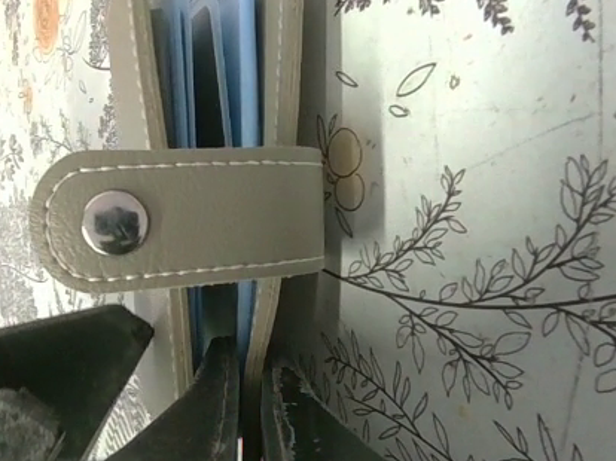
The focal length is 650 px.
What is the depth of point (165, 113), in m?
0.126
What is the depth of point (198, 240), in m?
0.101
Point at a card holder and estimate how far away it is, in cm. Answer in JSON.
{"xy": [212, 219], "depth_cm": 10.2}
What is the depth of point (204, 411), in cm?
10.0
